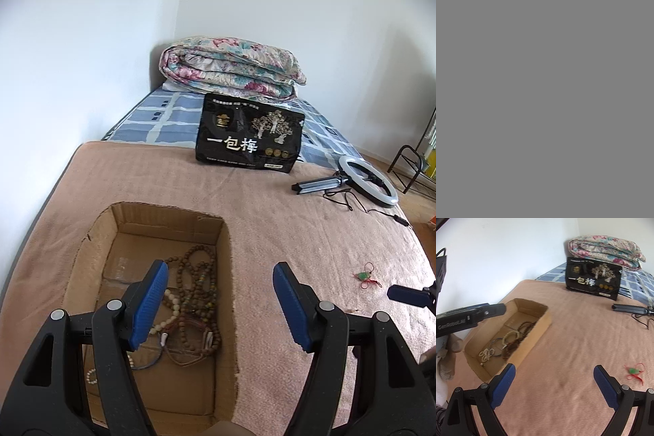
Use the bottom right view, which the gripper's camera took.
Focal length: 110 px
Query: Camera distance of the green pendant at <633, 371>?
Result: 17.1 centimetres.
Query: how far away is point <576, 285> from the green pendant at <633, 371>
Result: 38.0 centimetres.
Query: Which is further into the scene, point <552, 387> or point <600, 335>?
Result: Point <600, 335>.
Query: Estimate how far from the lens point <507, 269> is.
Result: 49.6 centimetres.
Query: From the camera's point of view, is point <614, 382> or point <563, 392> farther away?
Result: Point <563, 392>.
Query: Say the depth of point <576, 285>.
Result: 41.0 centimetres.
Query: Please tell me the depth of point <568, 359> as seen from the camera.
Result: 24.1 centimetres.
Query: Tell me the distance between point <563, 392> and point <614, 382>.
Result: 15.7 centimetres.
